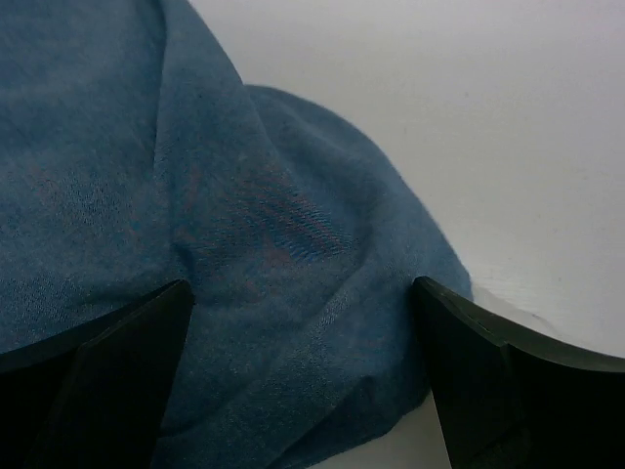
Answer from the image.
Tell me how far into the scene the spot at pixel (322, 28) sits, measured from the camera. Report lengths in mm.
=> Seen from the camera, the spot at pixel (322, 28) lies at a depth of 417mm.
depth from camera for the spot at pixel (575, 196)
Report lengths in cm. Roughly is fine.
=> In camera coordinates, the spot at pixel (575, 196) has a depth of 35cm.
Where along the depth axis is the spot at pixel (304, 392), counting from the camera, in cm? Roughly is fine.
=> Seen from the camera, the spot at pixel (304, 392) lies at a depth of 13cm.
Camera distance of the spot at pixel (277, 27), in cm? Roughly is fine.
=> The spot at pixel (277, 27) is at a depth of 42cm.
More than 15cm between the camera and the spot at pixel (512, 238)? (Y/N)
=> Y
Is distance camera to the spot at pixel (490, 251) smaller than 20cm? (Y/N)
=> N
